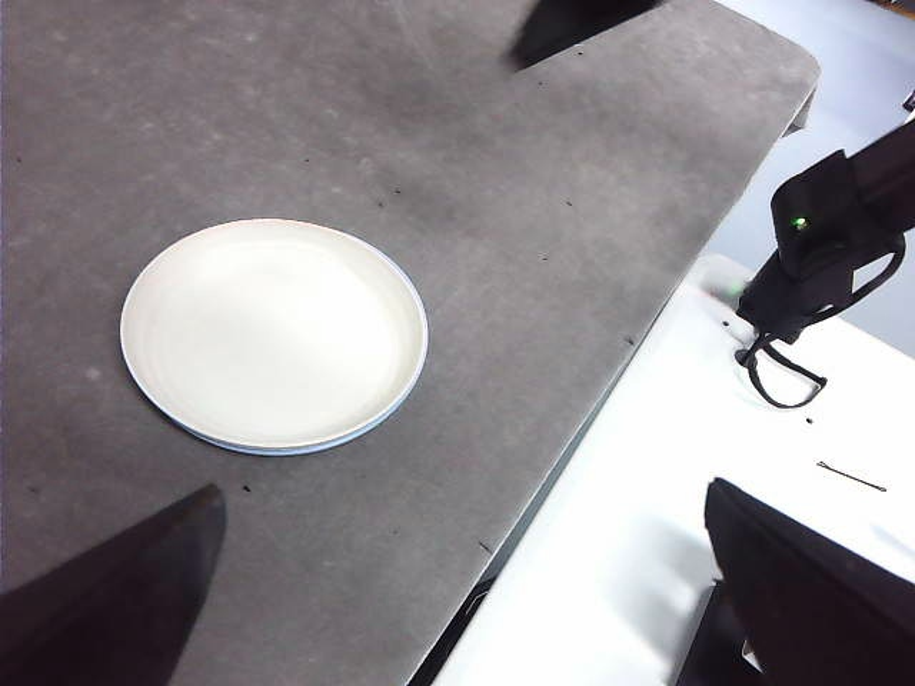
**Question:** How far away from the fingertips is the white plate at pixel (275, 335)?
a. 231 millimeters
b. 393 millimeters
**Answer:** b

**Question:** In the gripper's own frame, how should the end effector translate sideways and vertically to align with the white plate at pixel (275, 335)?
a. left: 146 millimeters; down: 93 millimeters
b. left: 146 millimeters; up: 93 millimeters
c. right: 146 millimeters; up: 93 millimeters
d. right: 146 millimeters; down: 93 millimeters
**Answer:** a

